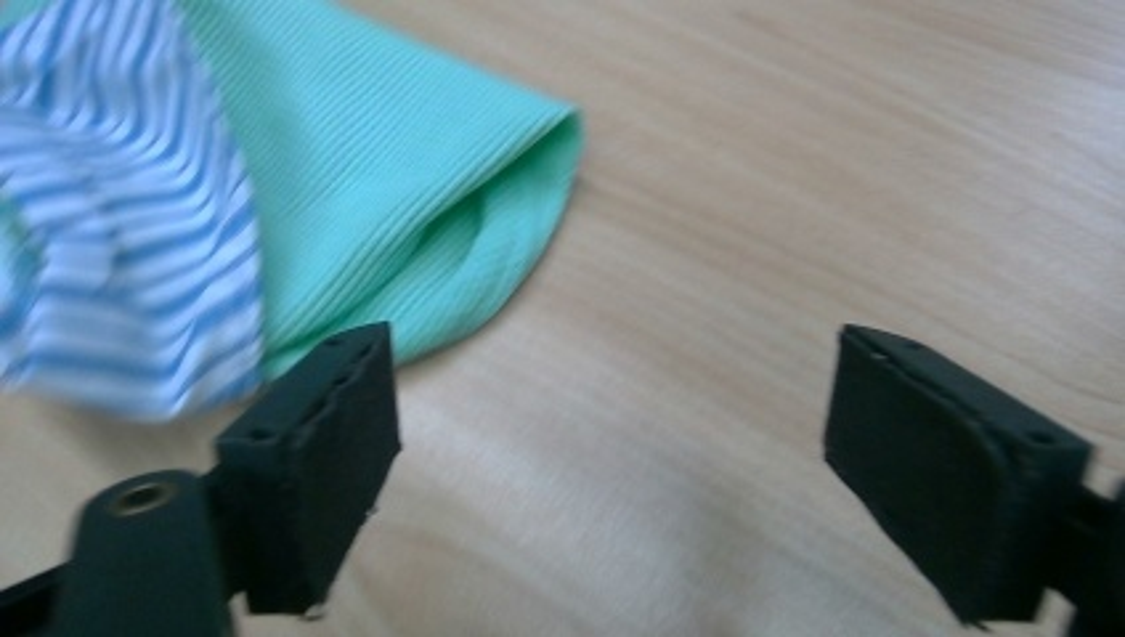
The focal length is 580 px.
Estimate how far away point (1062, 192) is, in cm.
17.9
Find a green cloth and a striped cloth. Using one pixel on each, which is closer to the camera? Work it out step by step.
Green cloth: pixel (412, 157), depth ≈ 15.3 cm
Striped cloth: pixel (131, 298), depth ≈ 13.0 cm
Compare the depths: 13.0 < 15.3
Closer: striped cloth
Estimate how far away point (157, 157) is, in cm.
15.5
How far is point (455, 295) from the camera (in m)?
0.141
